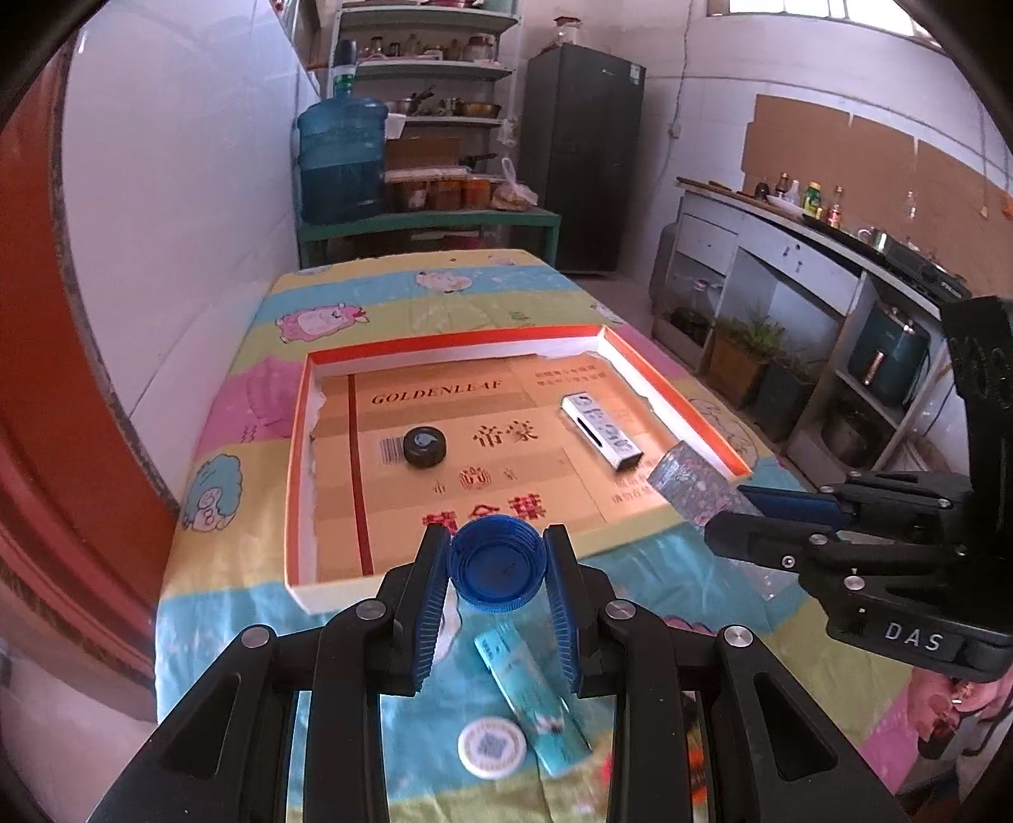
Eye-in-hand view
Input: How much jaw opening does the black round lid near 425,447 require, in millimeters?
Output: 30 mm
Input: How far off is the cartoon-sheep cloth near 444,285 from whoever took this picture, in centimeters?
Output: 54.5 cm
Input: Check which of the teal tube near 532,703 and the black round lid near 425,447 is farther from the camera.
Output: the black round lid
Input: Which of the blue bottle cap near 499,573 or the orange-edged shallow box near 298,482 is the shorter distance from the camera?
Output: the blue bottle cap
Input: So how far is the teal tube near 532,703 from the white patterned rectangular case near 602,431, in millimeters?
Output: 199 mm
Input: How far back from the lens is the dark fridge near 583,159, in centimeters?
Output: 177.6 cm
